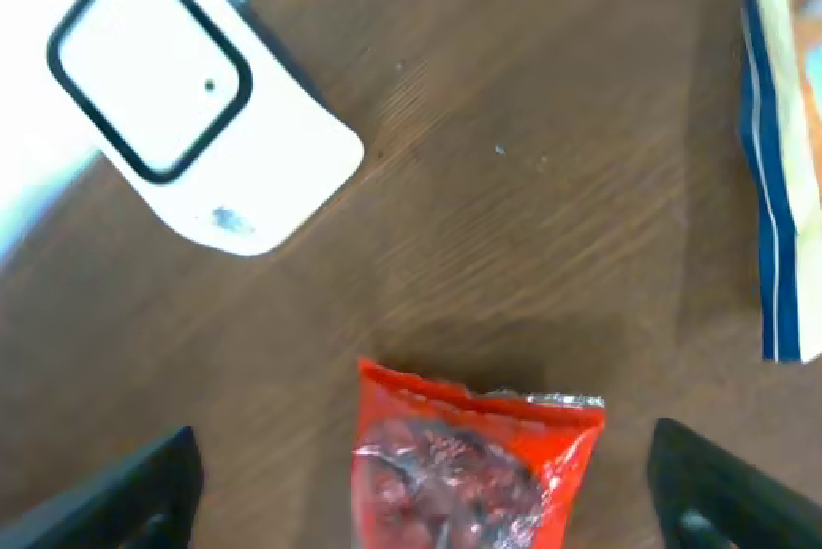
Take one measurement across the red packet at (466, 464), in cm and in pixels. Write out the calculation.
Real span ≈ 10.6 cm
Endpoints: (351, 454), (584, 475)
Span in pixels = sqrt((584 - 351)^2 + (475 - 454)^2) = 234 px
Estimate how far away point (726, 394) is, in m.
0.20
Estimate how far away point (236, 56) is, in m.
0.21
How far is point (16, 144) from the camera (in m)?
0.31
